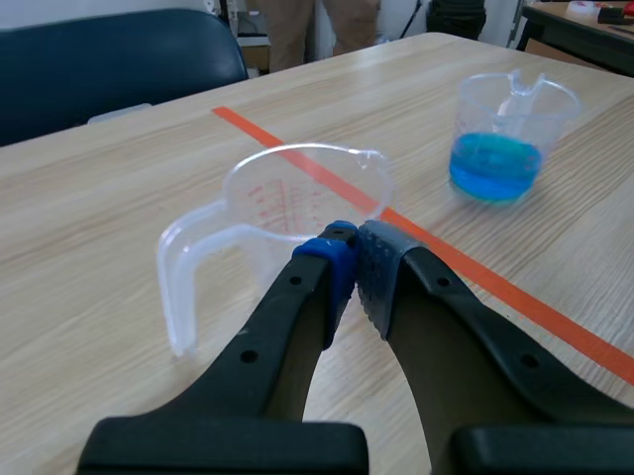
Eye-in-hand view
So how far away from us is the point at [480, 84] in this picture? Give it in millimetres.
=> I'd say 345 mm.
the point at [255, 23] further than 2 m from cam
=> Yes
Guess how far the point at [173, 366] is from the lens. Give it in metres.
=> Roughly 0.226 m from the viewpoint.
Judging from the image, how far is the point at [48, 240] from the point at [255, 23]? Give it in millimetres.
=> About 2486 mm.
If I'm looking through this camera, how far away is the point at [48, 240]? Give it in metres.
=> It's roughly 0.313 m from the lens.
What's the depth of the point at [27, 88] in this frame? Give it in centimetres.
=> Estimated at 52.1 cm.
